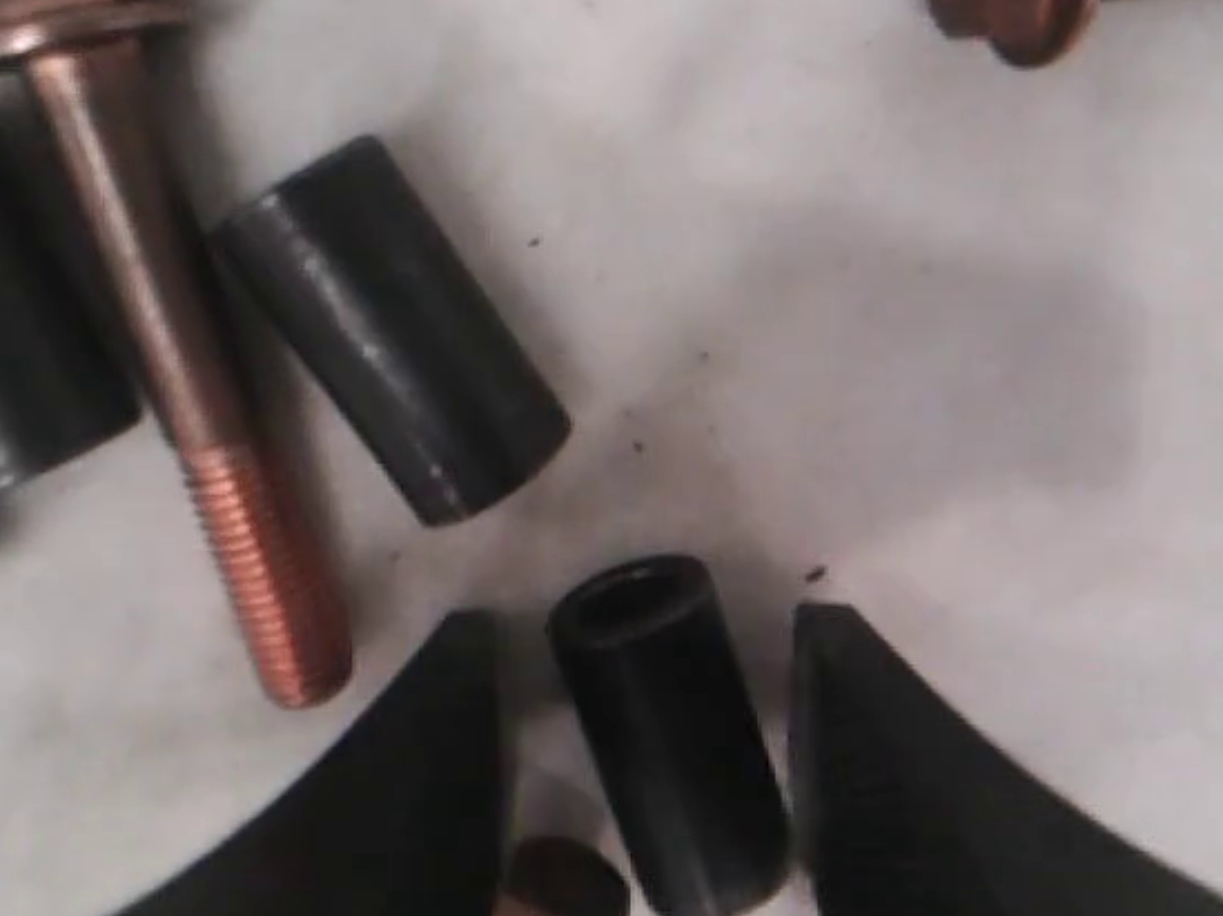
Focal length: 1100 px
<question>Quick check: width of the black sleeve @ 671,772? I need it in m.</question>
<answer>0.018 m</answer>
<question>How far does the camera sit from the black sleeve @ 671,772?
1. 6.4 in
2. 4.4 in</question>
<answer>2</answer>
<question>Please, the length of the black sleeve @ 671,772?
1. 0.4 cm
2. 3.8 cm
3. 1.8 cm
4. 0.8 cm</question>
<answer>2</answer>
